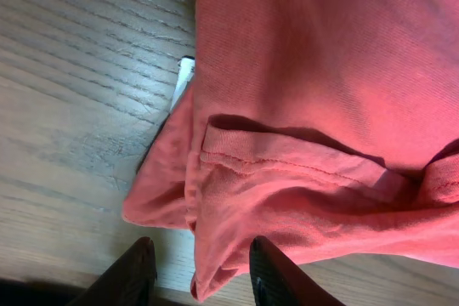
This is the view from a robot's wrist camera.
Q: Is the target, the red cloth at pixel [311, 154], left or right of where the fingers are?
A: Measured against the claw, the red cloth at pixel [311, 154] lies right.
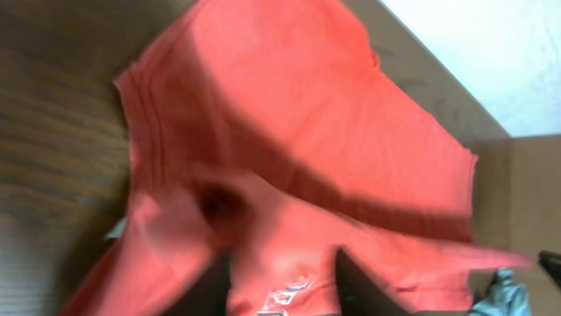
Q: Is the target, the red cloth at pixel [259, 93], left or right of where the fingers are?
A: Measured against the claw, the red cloth at pixel [259, 93] lies left.
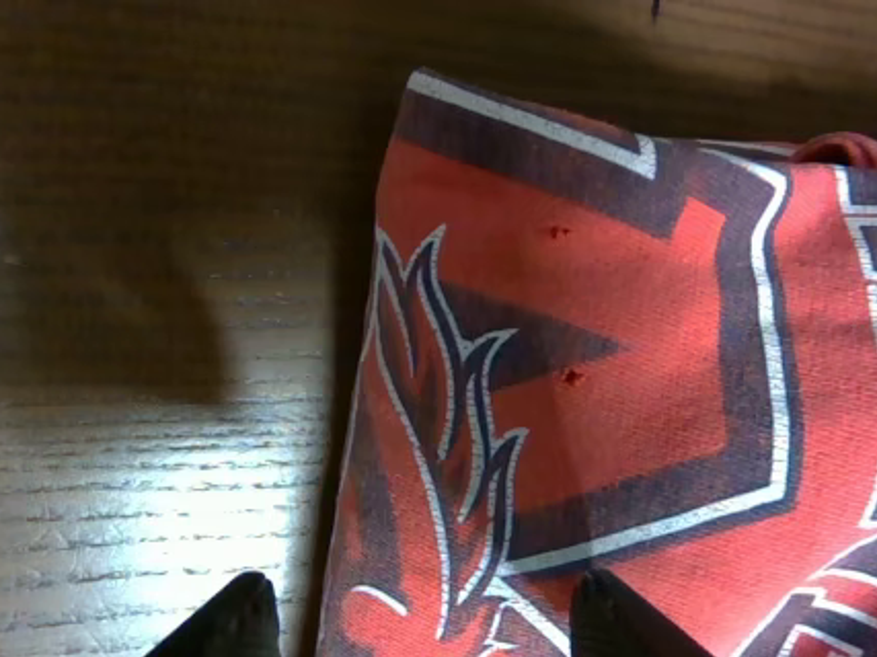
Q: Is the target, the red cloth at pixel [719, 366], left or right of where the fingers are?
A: Measured against the claw, the red cloth at pixel [719, 366] lies right.
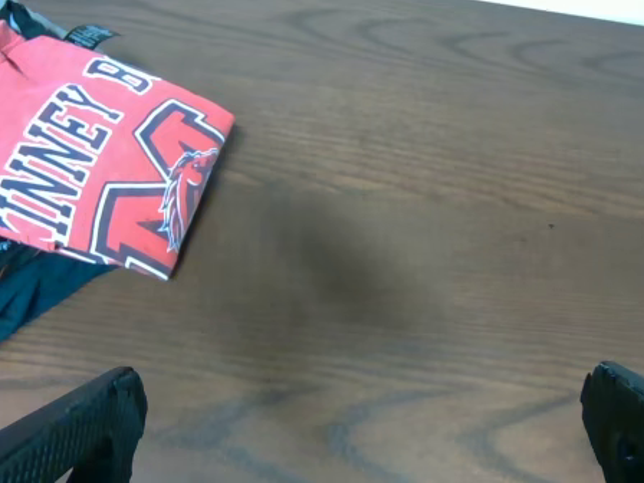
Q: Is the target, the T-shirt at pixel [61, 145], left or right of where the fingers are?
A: Measured against the claw, the T-shirt at pixel [61, 145] lies left.
